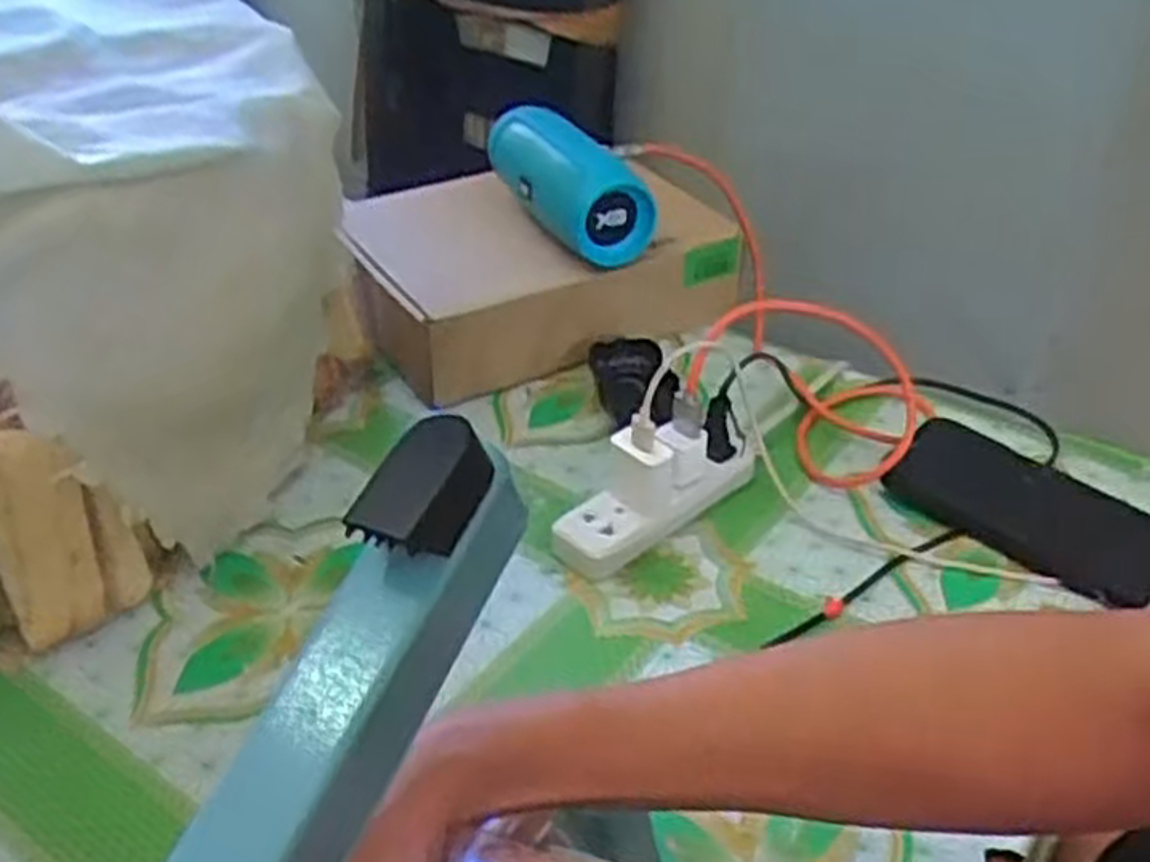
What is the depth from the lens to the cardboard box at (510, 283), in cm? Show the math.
Opposite edges: (365, 316), (737, 223)
Physical span across the line of sight ≈ 27.9 cm
Span in pixels = √((737 − 365)² + (316 − 223)²) = 383 px
Focal length ≈ 1110 px
Depth = focal length × physical span ÷ span in pixels = 1110 × 27.9 ÷ 383 = 80.9 cm
